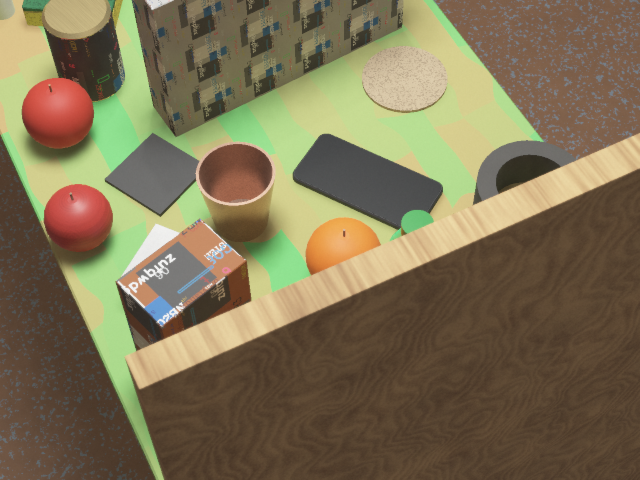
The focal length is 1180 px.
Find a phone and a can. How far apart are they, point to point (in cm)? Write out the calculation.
Phone: pixel (365, 181), depth ≈ 125.4 cm
Can: pixel (85, 45), depth ≈ 125.3 cm
Difference across the image ≈ 33.1 cm
Depth difference = 125.4 - 125.3 = 0.1 cm
Straight-line distance = sqrt(difference across the image^2 + depth difference^2) = sqrt(33.1^2 + 0.1^2) = 33.1 cm
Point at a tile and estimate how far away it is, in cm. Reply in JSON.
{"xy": [155, 174], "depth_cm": 126.7}
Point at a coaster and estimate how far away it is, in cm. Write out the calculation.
Location: (404, 79)
Edges: (362, 79), (447, 79)
Size in the image = 447 - 362 = 85 px
True size ≈ 9.6 cm
Depth = focal length * true size / size in the image = 1180 * 9.6 / 85 = 133.3 cm
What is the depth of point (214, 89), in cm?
127.8
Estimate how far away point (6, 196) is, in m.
2.309
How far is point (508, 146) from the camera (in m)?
1.227
